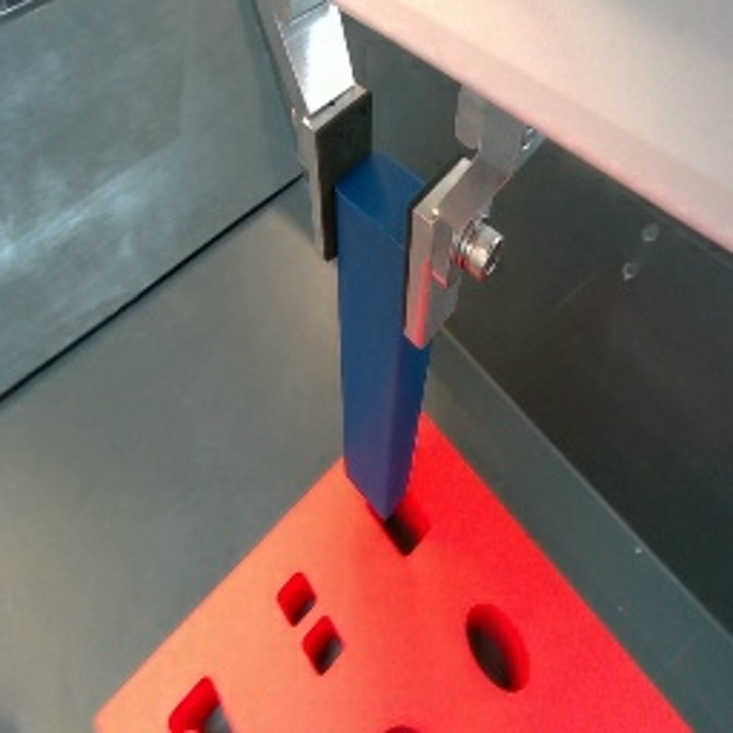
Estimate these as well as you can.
Say the depth of point (479, 639).
=> approx. 0.276 metres
Is point (362, 138) more in the foreground than point (596, 448)?
=> yes
Distance of point (433, 104) from the lens?
=> approx. 0.338 metres
